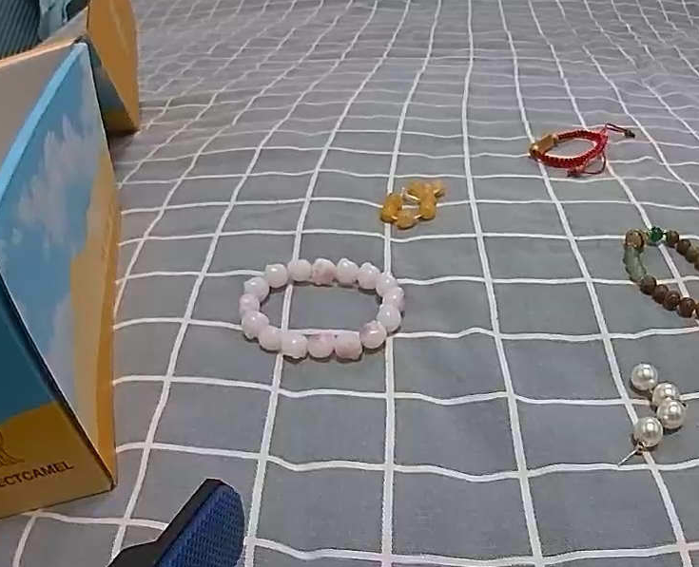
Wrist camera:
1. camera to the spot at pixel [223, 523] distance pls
Looks like 107 millimeters.
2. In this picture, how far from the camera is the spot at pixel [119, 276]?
317 millimeters from the camera.
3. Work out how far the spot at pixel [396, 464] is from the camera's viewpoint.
204 millimeters, roughly.
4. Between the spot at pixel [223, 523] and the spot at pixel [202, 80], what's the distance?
About 618 millimeters, straight-line.
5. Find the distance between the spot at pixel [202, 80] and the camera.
Close to 637 millimeters.
